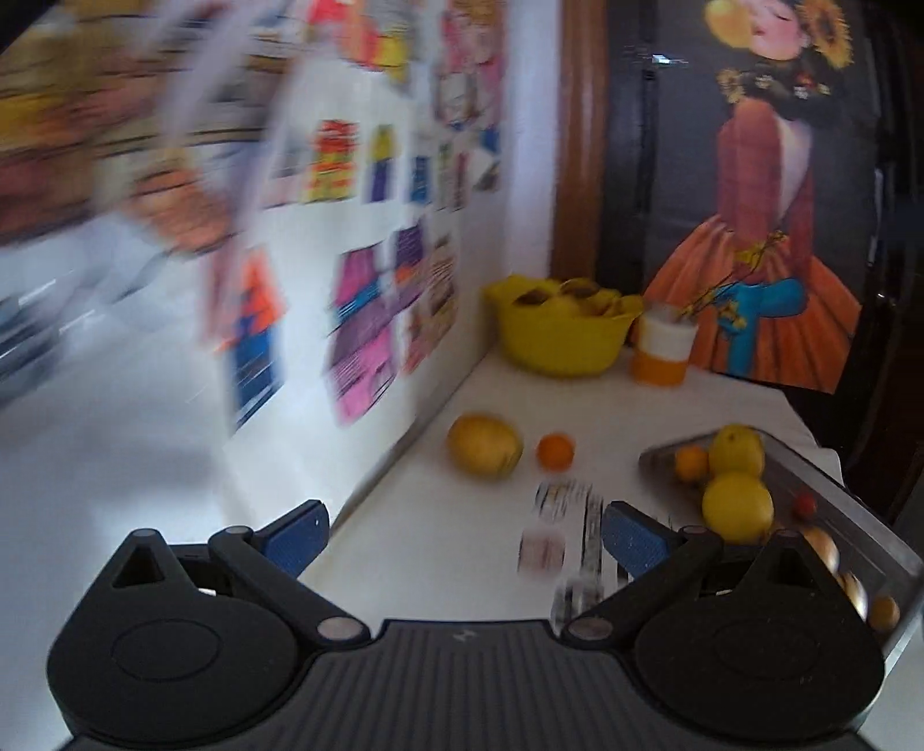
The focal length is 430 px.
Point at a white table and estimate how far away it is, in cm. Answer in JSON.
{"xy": [439, 543], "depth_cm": 28.1}
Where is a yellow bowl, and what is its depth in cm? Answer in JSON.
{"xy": [558, 347], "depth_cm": 51.0}
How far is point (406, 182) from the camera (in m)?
0.28
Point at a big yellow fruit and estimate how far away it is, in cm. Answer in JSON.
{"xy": [485, 445], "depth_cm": 33.1}
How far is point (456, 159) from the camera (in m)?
0.37
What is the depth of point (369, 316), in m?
0.27
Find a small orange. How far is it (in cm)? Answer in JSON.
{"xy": [556, 452], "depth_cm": 36.2}
